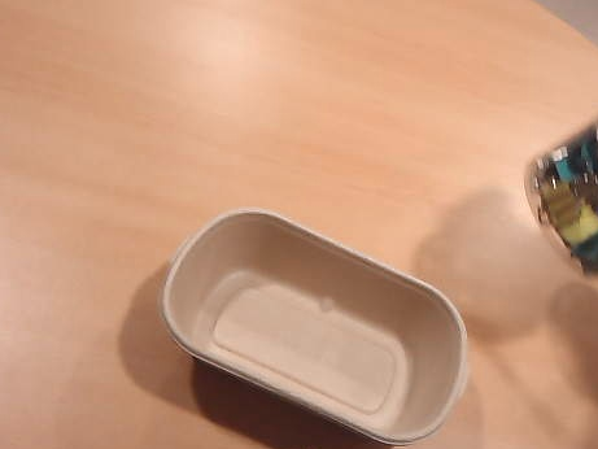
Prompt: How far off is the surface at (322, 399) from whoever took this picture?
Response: Approximately 37.3 cm.

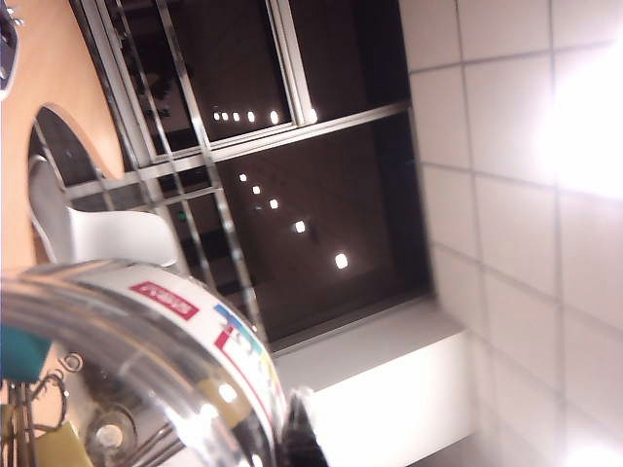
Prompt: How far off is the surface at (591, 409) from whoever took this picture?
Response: Approximately 205.3 cm.

